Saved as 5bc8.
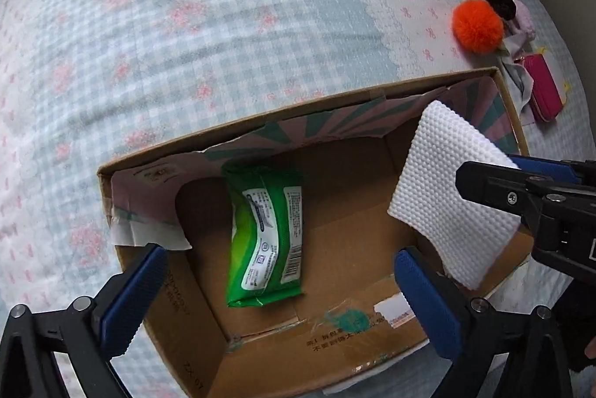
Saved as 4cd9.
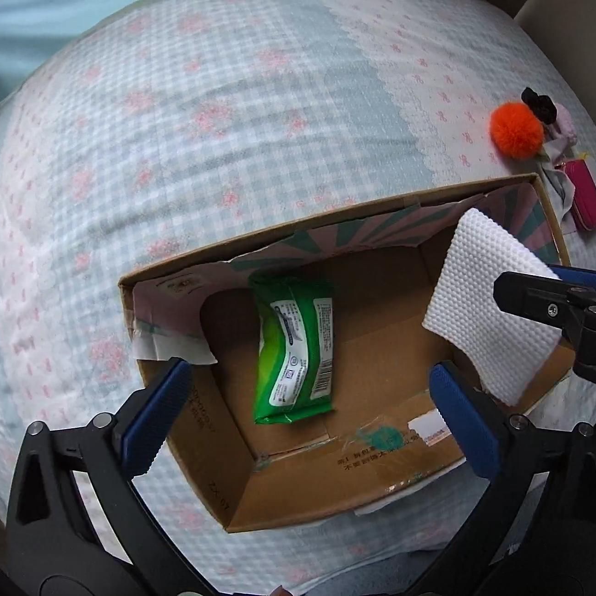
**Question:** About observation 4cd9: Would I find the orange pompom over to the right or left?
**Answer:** right

